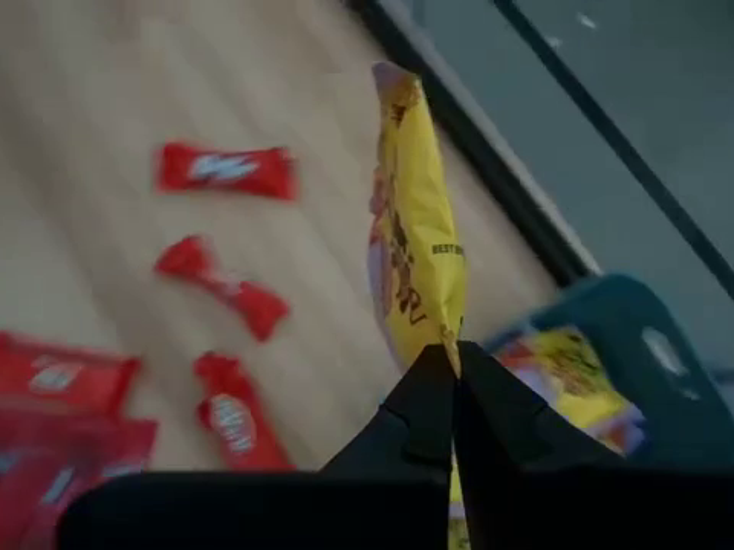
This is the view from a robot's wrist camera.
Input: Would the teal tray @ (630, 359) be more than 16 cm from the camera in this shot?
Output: Yes
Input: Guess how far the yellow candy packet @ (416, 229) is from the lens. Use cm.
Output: Roughly 10.8 cm
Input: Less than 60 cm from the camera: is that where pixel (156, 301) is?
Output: Yes
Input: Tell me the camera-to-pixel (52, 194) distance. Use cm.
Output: Roughly 32.7 cm
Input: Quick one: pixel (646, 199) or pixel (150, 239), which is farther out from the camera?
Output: Pixel (646, 199)
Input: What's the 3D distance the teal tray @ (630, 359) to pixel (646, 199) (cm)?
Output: Roughly 133.0 cm
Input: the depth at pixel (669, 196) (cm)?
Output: Roughly 146.2 cm
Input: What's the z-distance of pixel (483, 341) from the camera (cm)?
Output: Roughly 35.0 cm
